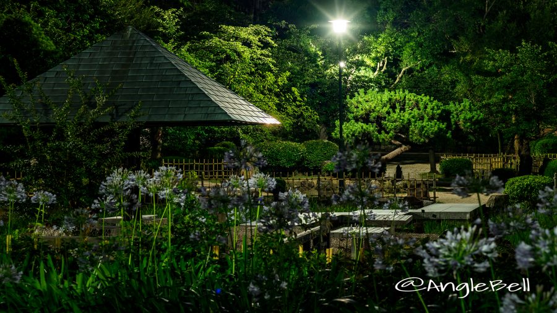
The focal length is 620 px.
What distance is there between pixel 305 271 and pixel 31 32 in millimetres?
19302

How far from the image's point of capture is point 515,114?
31.0m

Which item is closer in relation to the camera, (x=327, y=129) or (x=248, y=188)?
(x=248, y=188)

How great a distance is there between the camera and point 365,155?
396 centimetres

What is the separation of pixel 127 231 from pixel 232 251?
1.21 meters

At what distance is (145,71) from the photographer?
14219mm

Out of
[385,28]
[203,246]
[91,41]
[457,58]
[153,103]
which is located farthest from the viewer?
[385,28]

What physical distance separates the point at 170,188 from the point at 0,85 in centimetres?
1953

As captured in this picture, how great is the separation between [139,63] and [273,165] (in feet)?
55.6

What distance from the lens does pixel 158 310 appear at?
429 centimetres

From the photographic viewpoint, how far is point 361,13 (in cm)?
4566

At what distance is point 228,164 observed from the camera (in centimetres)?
448

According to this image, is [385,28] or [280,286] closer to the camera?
[280,286]

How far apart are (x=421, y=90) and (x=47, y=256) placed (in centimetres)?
3403

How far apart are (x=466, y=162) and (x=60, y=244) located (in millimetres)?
27930

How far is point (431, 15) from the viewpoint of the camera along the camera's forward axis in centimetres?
4000

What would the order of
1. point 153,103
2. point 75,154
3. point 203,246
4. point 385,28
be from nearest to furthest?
1. point 203,246
2. point 75,154
3. point 153,103
4. point 385,28

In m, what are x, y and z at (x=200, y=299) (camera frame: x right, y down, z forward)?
(-0.55, 1.02, 4.41)

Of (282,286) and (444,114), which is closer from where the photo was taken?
(282,286)

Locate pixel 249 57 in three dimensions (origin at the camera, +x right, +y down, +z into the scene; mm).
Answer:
(-1468, -4931, 30859)

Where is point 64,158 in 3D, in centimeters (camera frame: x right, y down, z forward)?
(-354, 4, 1019)

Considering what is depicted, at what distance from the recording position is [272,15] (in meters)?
48.3

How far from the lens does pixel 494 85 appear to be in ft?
101
